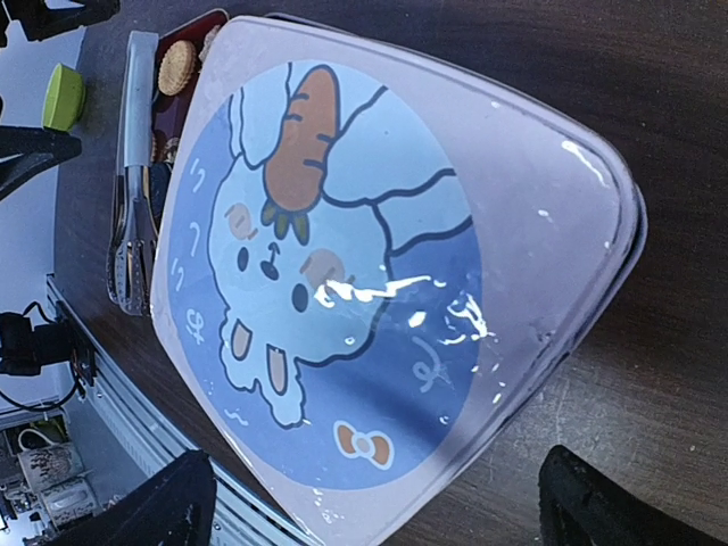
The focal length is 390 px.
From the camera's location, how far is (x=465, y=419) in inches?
3.80

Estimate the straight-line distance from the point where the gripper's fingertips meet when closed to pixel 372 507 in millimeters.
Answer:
41

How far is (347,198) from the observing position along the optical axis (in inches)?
4.37

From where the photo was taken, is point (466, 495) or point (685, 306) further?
point (466, 495)

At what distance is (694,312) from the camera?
11.5 centimetres

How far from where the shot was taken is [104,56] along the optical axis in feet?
1.29

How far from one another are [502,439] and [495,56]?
175mm

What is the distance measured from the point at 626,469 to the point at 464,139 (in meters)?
0.16

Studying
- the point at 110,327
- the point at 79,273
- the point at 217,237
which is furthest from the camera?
the point at 79,273

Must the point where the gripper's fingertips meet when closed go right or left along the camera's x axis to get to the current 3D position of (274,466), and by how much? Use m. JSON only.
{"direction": "left", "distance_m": 0.042}

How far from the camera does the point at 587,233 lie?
76 mm

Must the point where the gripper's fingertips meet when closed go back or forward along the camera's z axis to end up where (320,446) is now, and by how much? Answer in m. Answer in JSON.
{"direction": "forward", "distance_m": 0.038}

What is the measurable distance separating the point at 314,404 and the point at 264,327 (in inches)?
1.31

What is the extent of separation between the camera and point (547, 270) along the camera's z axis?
82mm

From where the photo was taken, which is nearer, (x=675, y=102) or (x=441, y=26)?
(x=675, y=102)

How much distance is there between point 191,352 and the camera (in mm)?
165

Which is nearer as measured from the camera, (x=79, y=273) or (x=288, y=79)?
(x=288, y=79)

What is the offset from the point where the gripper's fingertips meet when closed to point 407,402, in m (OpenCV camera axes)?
(0.009, -0.017, 0.014)

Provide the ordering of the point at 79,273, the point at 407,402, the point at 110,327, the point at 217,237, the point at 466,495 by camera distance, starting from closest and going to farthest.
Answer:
the point at 407,402
the point at 217,237
the point at 466,495
the point at 110,327
the point at 79,273

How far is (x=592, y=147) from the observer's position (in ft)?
0.24

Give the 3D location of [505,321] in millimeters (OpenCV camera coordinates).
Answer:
(33, 12, 88)

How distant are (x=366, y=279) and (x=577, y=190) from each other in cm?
6.1

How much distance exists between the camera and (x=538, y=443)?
152 mm

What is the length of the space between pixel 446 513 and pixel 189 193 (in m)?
0.21

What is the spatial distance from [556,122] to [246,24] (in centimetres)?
12.8

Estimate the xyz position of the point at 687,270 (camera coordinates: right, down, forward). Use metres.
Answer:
(0.125, 0.000, 0.116)

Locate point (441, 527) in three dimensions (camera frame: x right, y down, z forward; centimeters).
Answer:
(4.0, 14.3, 17.9)
